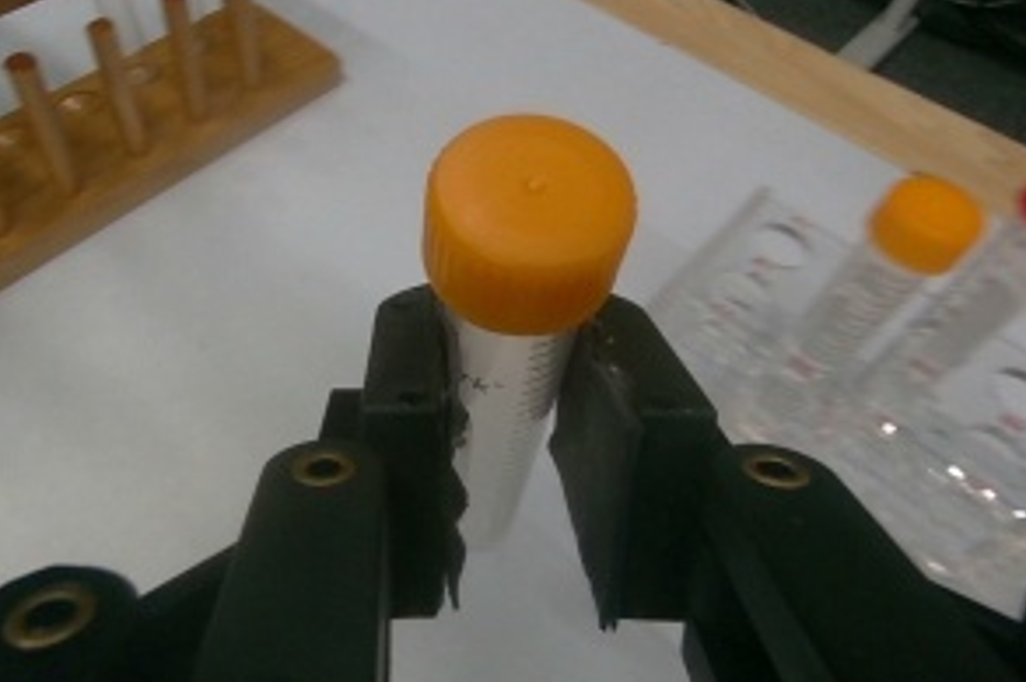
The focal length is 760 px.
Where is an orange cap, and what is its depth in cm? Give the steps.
Pixel: (530, 197)
Opposite edges: (530, 117), (530, 334)
Apparent span = 334 - 117 = 217 px
True span ≈ 1.8 cm
Depth = focal length * true span / apparent span = 760 * 1.8 / 217 = 6.3 cm
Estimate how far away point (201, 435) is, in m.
0.25
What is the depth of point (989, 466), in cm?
18.5
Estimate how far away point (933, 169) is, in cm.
38.8
